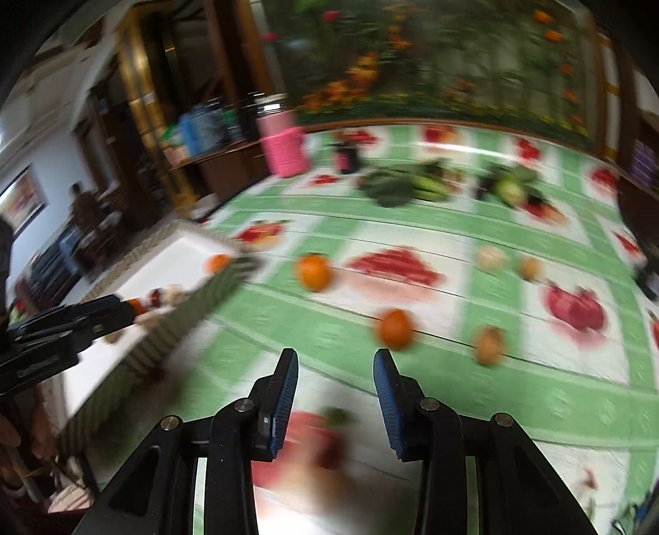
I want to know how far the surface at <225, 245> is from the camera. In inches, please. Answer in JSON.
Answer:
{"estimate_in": 11.6}
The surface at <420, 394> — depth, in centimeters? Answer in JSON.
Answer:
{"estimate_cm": 8.9}
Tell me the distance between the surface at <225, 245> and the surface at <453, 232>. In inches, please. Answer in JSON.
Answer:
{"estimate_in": 10.9}
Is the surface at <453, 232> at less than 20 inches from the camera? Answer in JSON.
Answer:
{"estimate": true}
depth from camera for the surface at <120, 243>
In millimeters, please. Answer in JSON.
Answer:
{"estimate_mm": 2421}
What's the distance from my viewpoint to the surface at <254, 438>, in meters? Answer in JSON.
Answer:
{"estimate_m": 0.065}
